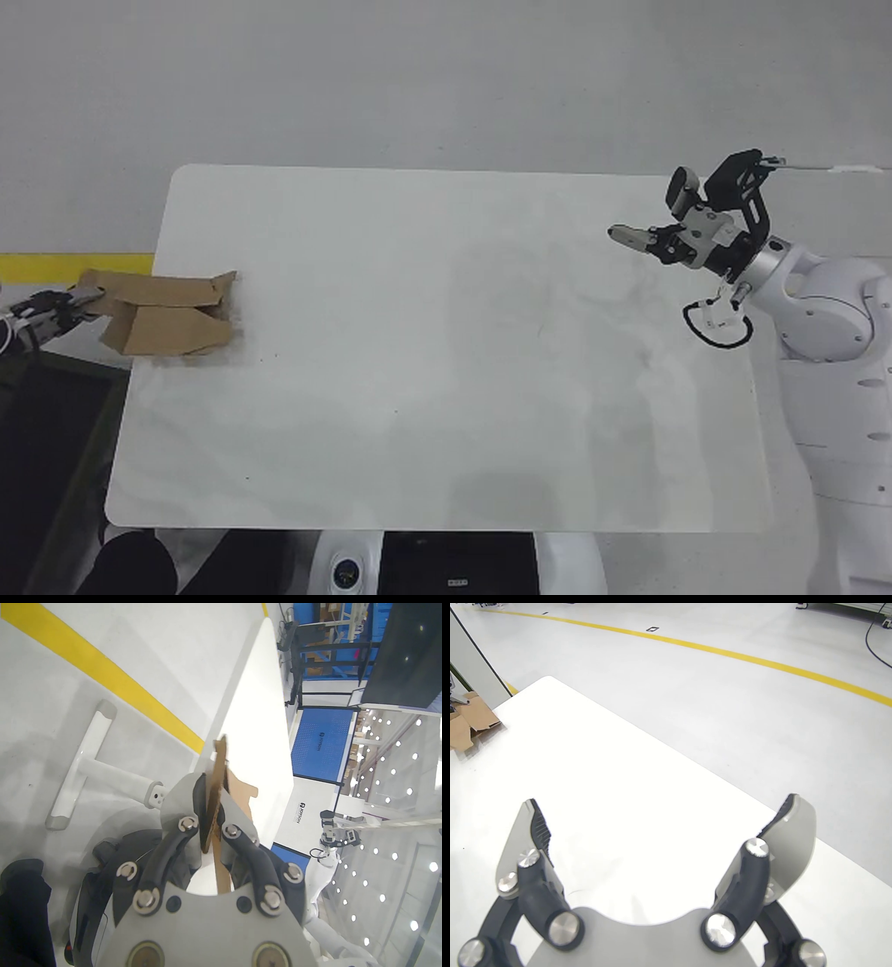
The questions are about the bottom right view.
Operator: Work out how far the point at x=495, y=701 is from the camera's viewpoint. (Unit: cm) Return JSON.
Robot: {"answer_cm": 120.2}
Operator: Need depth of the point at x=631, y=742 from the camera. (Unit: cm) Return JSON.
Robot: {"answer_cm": 44.2}
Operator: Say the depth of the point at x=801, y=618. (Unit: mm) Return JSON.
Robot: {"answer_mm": 2070}
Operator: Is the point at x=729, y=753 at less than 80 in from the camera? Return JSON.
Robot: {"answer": true}
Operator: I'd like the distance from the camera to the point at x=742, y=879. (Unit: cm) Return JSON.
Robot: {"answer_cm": 7.2}
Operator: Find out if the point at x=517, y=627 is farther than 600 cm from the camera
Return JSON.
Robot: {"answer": false}
